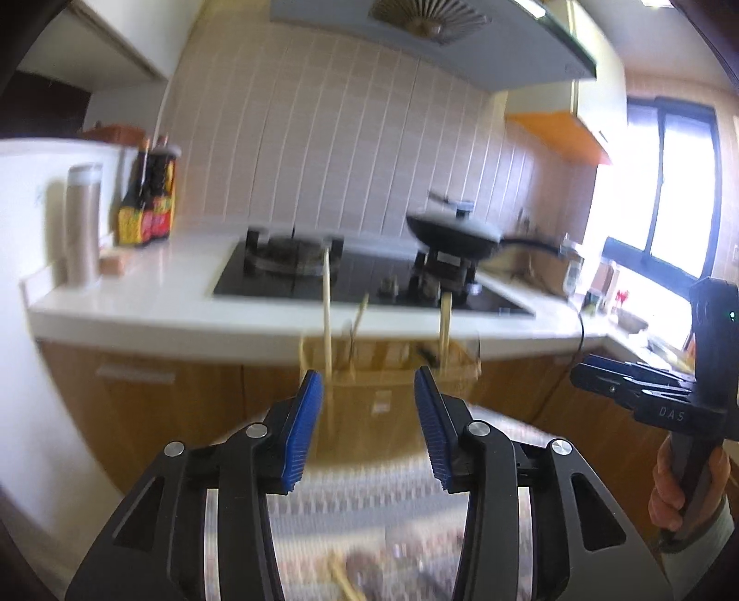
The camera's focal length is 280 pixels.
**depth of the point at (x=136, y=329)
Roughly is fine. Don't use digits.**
Twenty-seven centimetres.

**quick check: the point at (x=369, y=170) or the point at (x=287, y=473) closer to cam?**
The point at (x=287, y=473).

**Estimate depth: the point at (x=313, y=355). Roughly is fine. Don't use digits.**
Twenty-nine centimetres.

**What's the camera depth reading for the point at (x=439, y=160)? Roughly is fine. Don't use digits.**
Ninety-one centimetres.

